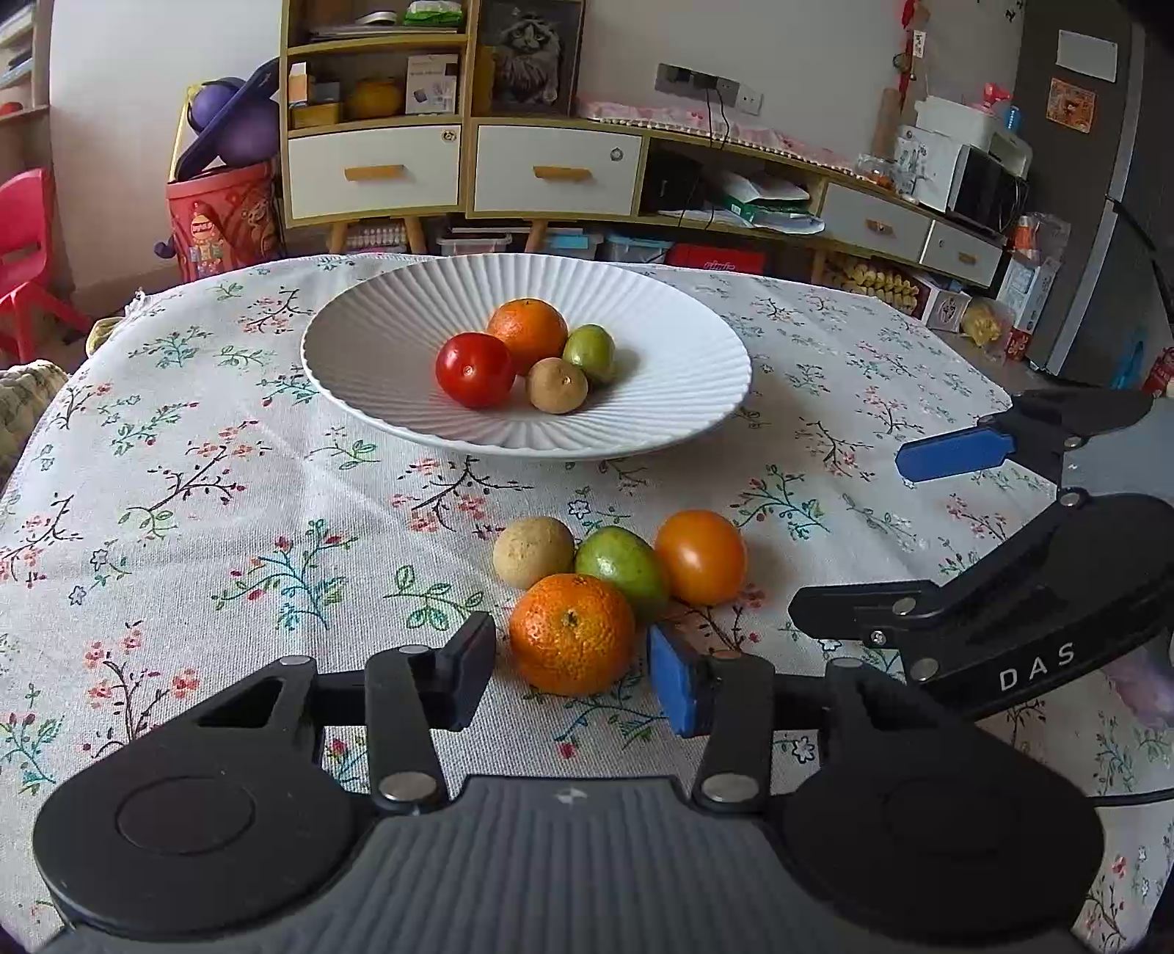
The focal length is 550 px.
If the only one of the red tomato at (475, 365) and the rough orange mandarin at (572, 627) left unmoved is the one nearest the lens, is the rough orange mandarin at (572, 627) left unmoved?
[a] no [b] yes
[b]
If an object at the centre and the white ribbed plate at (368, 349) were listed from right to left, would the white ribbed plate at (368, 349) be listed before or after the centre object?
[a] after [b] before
[a]
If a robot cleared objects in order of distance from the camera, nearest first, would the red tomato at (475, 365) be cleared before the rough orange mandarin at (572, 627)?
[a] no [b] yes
[a]
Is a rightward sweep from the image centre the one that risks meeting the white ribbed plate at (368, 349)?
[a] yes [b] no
[b]
